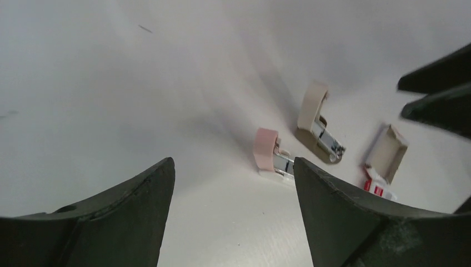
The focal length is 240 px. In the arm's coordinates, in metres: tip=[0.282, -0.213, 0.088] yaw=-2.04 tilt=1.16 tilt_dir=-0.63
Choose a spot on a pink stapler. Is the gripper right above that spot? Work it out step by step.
Pink stapler: pixel (270, 167)
Spot straight below the gripper: (205, 175)
Gap right in the picture ≈ 0.053 m
Gap up in the picture ≈ 0.006 m
Picture right, in the arm's axes = (cos(yaw), sin(yaw)) = (cos(-2.04), sin(-2.04)) = (-0.452, -0.892)
Picture up, in the arm's axes = (-sin(yaw), cos(yaw)) = (0.892, -0.452)
Move = gap right × picture right + gap up × picture up = 0.053 × (-0.452, -0.892) + 0.006 × (0.892, -0.452) = (-0.019, -0.050) m
Target = tip + move = (0.282, -0.213) + (-0.019, -0.050) = (0.263, -0.263) m
Length of the move = √((-0.019)² + (-0.050)²) = 0.053 m
Lined up (within 0.02 m)? 0.053 ≥ 0.02, so no
